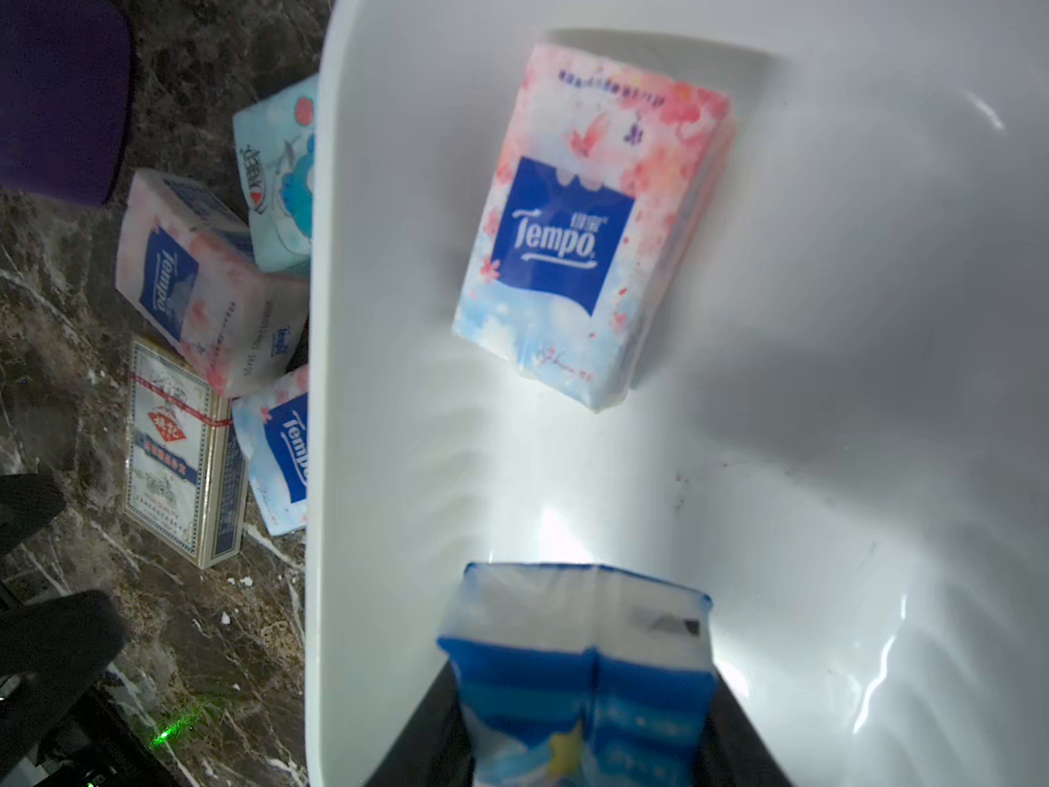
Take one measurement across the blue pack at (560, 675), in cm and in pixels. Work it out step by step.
Actual size ~ 3.9 cm
Edges: (454, 675), (717, 675)
Apparent size = 717 - 454 = 263 px
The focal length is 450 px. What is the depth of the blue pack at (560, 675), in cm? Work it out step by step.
Distance from the camera = focal length * actual size / apparent size = 450 * 3.9 / 263 = 6.7 cm
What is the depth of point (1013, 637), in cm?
11.9
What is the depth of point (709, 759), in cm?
6.4
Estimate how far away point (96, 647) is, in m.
0.101
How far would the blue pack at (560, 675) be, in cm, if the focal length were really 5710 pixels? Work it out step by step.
Distance from the camera = focal length * actual size / apparent size = 5710 * 3.9 / 263 = 84.7 cm
